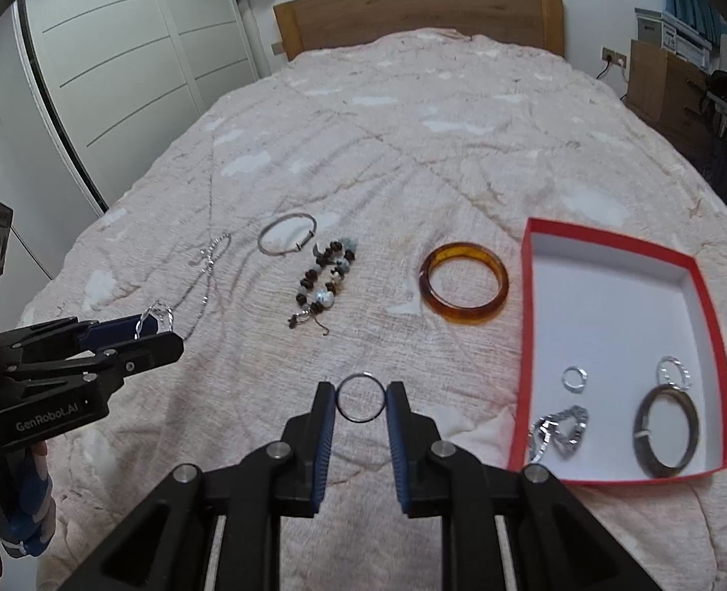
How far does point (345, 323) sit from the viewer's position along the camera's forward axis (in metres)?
0.239

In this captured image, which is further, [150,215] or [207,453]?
[150,215]

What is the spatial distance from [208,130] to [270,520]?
100.9cm

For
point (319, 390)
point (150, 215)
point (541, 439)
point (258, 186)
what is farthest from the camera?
point (150, 215)

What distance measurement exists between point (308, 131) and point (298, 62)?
1.047 m

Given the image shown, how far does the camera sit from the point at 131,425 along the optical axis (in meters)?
0.213

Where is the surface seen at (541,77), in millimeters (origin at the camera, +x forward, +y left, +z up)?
(689, -570, 707)

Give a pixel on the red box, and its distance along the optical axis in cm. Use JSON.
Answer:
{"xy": [528, 323], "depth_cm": 18.8}

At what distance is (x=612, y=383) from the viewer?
0.552 feet

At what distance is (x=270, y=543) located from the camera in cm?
4.5

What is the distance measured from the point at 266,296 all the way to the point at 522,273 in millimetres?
226

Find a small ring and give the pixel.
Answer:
(359, 398)

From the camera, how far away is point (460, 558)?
4.0 cm

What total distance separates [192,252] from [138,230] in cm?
20.3

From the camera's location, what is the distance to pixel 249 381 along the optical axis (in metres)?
0.223

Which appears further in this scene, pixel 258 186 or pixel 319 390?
pixel 258 186

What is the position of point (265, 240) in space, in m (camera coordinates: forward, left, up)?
(0.323, 0.106, 0.060)

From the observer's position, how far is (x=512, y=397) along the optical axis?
18.1cm

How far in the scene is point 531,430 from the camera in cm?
16.5
